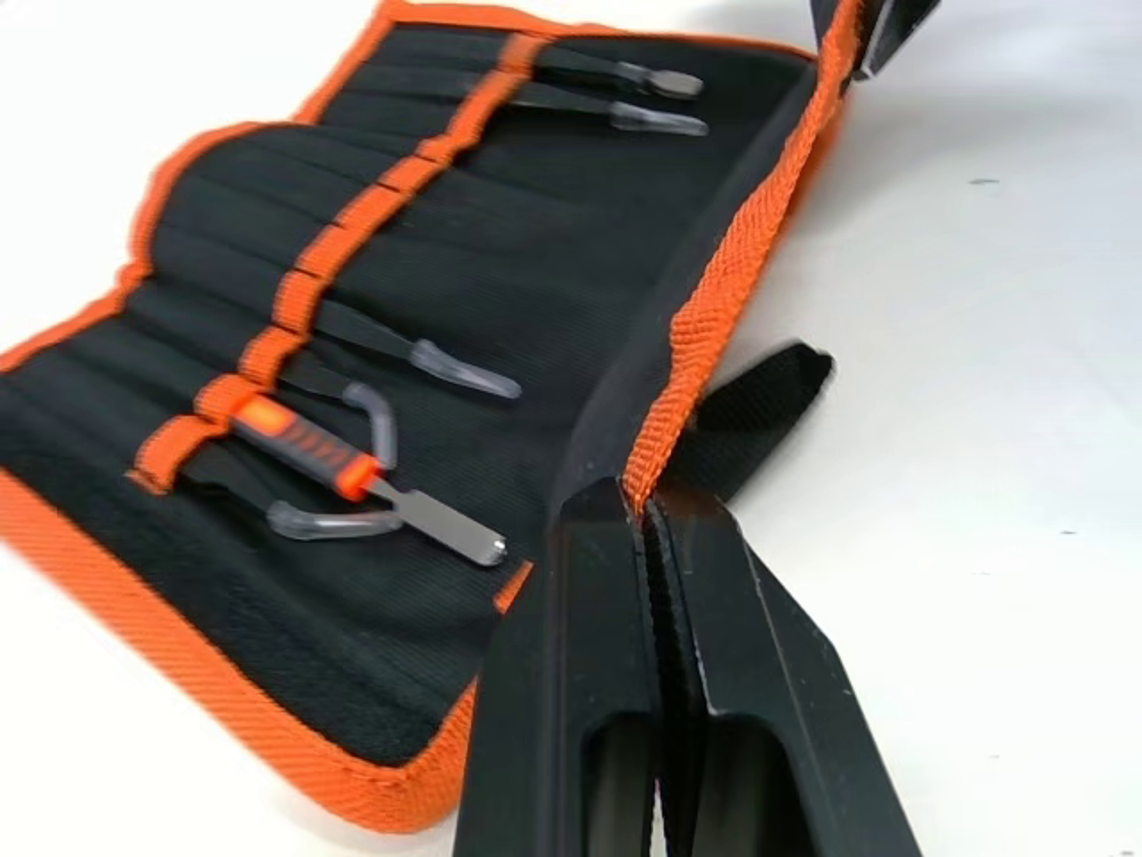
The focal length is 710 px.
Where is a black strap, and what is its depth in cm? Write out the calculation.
Position in the image: (743, 418)
Edges: (717, 390), (779, 443)
Apparent size = sqrt((779 - 717)^2 + (443 - 390)^2) = 82 px
Actual size: about 1.6 cm
Depth = focal length * actual size / apparent size = 710 * 1.6 / 82 = 13.9 cm
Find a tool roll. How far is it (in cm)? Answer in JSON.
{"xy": [430, 304], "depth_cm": 15.9}
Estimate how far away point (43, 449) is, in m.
0.16
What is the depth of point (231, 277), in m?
0.17
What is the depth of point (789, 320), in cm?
14.6
